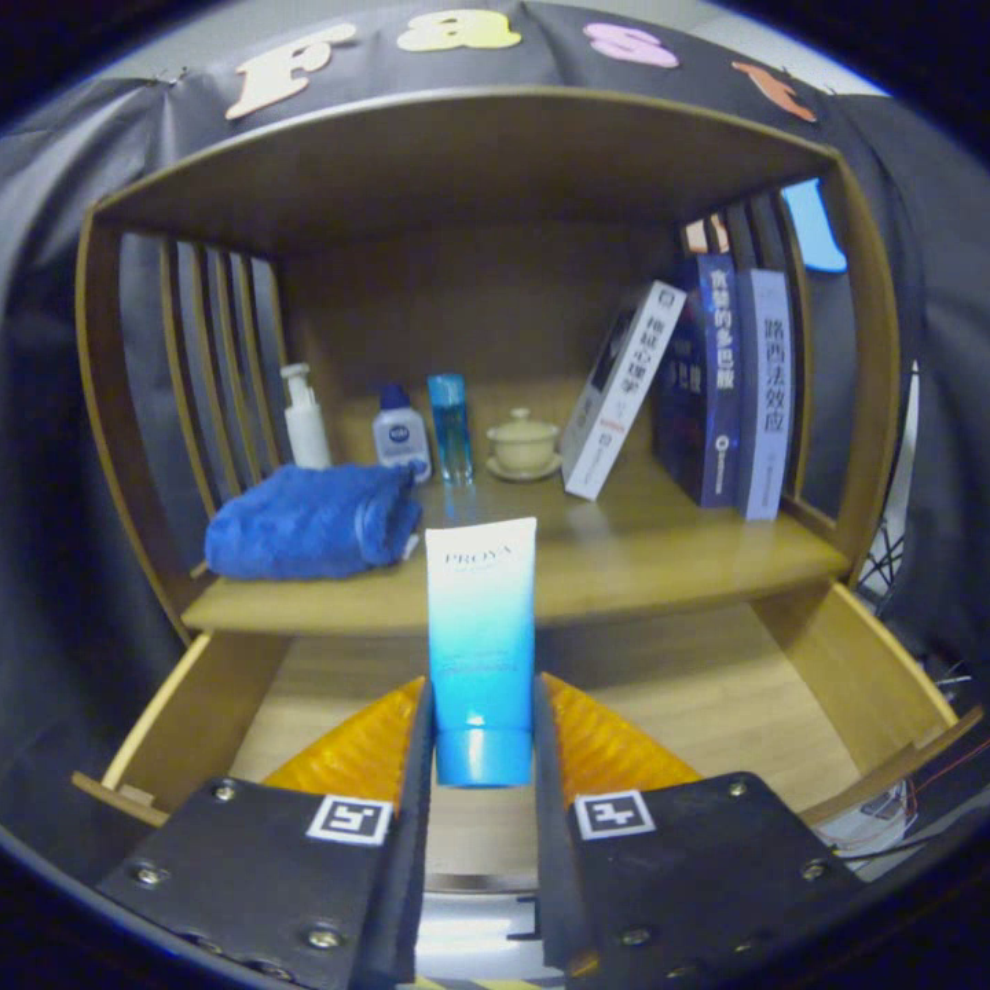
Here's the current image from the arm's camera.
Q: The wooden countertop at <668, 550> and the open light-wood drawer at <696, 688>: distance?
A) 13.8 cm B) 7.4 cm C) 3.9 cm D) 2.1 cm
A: A) 13.8 cm
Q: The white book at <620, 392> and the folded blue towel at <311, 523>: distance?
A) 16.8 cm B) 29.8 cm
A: B) 29.8 cm
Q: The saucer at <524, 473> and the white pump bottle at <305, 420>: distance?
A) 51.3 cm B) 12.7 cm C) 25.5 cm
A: C) 25.5 cm
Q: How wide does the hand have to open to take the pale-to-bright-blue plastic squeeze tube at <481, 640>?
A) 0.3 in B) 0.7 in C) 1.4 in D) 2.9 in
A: C) 1.4 in
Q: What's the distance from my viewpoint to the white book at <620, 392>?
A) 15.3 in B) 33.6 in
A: A) 15.3 in
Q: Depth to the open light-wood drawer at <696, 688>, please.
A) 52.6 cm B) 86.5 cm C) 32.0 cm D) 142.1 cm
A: C) 32.0 cm
